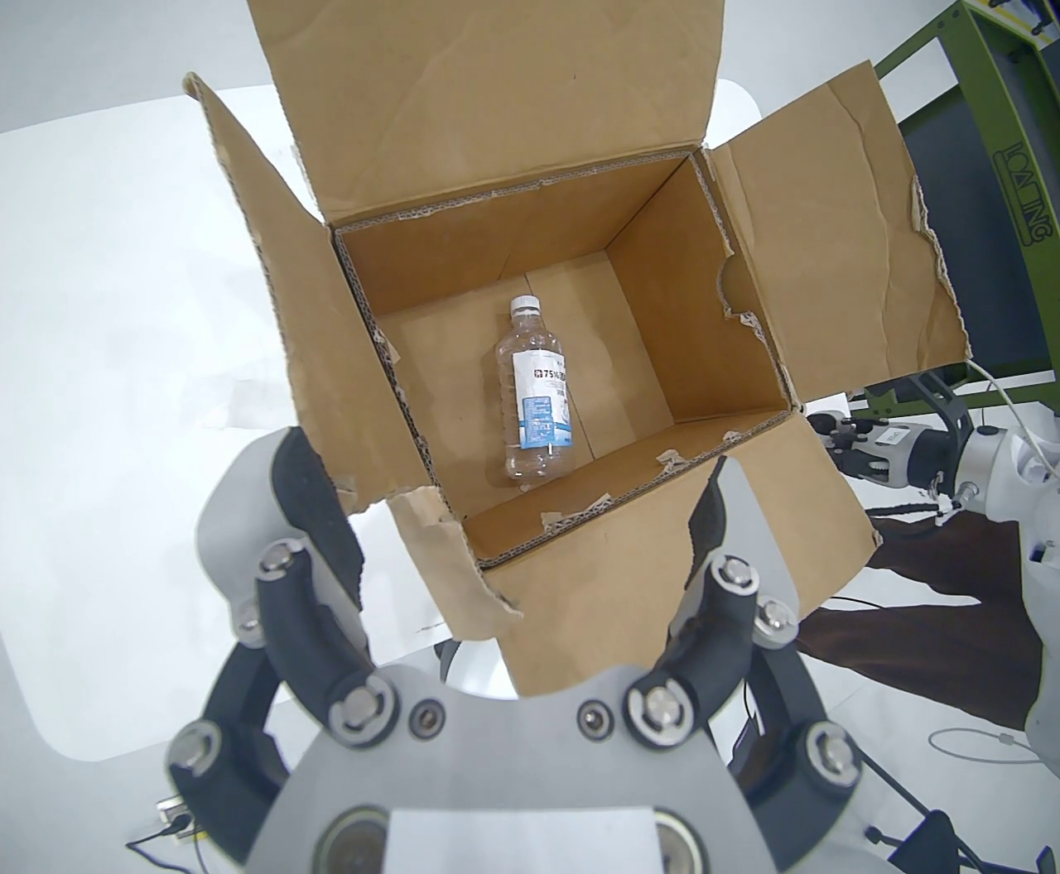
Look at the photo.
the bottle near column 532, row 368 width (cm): 6.2
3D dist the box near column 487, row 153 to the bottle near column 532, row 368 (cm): 17.1
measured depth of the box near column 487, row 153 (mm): 248
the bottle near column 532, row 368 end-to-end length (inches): 7.4
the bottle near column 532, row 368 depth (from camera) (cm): 36.7
